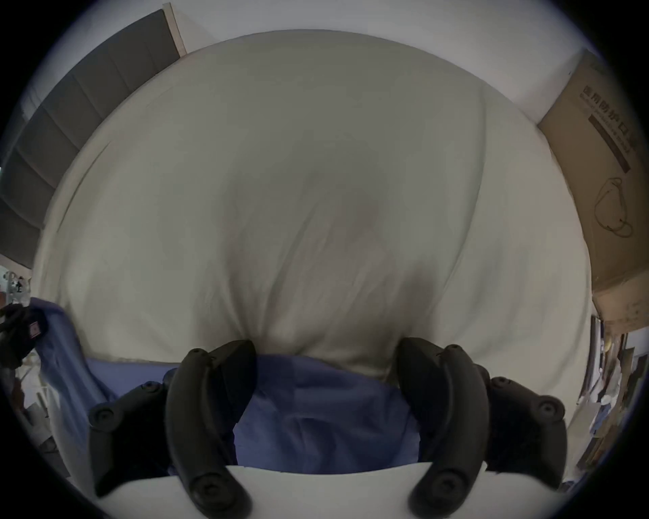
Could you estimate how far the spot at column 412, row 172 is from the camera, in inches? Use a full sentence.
The spot at column 412, row 172 sits 3.5 inches from the camera.
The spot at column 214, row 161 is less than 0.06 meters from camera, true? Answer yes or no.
no
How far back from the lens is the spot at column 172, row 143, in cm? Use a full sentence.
From the viewpoint of this photo, the spot at column 172, row 143 is 9.5 centimeters away.
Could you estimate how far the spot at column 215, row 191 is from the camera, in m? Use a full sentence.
From the viewpoint of this photo, the spot at column 215, row 191 is 0.090 meters away.
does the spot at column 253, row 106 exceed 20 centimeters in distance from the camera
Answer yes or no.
no
